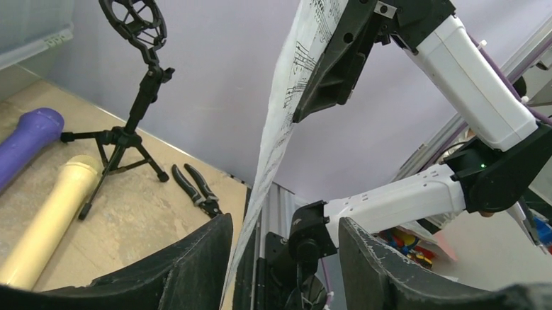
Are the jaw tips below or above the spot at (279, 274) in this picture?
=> above
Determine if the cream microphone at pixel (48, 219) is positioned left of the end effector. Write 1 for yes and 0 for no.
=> 1
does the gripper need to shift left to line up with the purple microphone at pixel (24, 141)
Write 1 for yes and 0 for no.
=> 1
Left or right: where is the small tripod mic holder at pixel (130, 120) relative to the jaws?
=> left
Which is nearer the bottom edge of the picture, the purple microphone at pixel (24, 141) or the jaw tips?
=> the jaw tips
